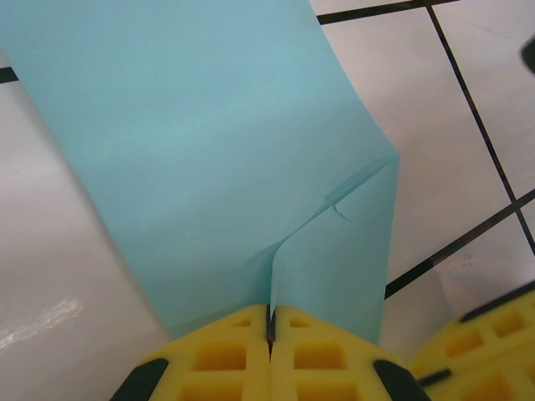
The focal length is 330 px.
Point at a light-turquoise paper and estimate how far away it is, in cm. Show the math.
Position in the image: (210, 150)
Edges: (74, 170), (397, 170)
Span in pixels = 397 - 74 = 323 px
Real span ~ 10.7 cm
Distance from the camera = focal length * real span / span in pixels = 330 * 10.7 / 323 = 10.9 cm
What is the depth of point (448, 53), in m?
0.15
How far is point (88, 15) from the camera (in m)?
0.09
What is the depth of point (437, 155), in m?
0.14
